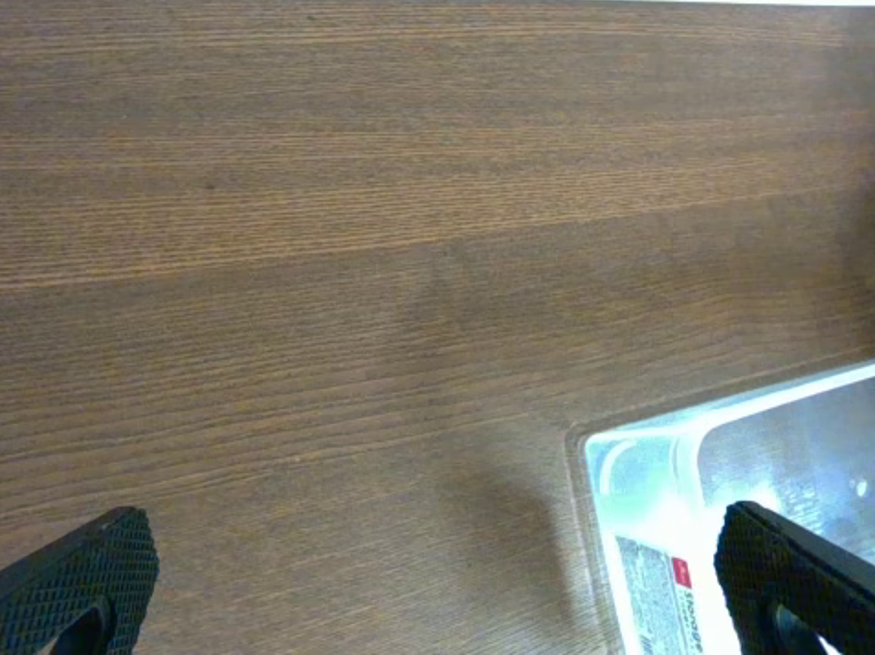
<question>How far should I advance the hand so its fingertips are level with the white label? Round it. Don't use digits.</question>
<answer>fourteen centimetres</answer>
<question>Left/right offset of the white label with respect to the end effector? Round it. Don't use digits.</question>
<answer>right eleven centimetres</answer>
